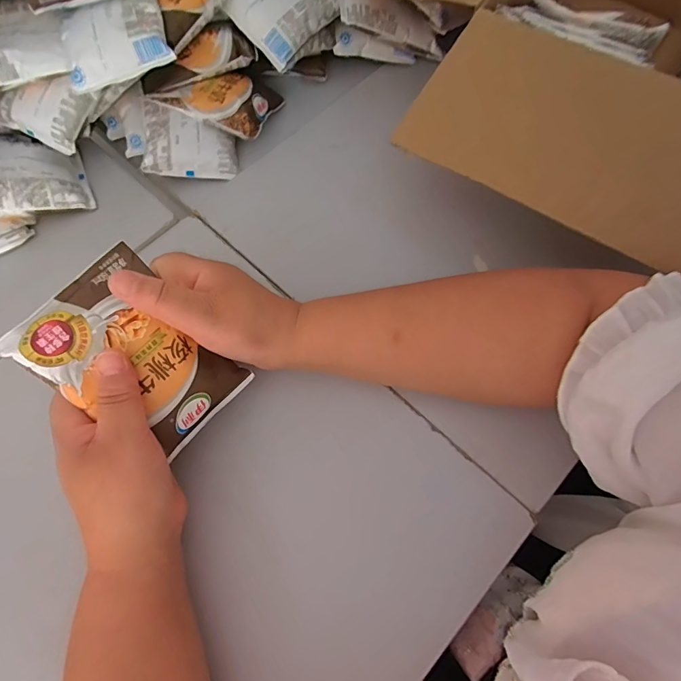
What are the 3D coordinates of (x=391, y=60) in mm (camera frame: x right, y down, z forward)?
(58, -327, 464)

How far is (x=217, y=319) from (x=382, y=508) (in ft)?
0.637

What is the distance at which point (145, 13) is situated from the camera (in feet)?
1.134

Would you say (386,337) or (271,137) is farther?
(271,137)

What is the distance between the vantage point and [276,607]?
0.933 ft

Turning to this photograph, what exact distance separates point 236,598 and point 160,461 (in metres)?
0.113

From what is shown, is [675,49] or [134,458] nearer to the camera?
[134,458]

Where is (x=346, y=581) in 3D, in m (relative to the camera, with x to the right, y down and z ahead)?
(0.004, 0.181, 0.303)

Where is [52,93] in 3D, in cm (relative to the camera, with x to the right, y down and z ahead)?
(-27.4, -23.5, 36.3)

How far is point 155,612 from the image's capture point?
0.733ft

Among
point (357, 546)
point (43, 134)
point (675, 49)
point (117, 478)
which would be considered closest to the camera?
point (117, 478)

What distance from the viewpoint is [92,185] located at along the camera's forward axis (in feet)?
1.317

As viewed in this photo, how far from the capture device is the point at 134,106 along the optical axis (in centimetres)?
40.8

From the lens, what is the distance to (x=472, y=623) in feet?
1.023

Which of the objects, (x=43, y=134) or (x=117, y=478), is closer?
(x=117, y=478)

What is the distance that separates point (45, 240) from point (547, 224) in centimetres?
44.9

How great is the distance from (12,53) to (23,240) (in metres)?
0.164

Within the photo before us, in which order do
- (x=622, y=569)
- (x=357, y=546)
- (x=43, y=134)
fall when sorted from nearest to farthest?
(x=622, y=569) → (x=357, y=546) → (x=43, y=134)

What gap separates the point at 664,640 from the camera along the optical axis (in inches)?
6.82

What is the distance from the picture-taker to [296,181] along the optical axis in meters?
0.407

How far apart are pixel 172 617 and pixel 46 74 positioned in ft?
1.503

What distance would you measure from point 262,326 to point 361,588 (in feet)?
0.692

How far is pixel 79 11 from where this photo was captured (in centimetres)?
34.2
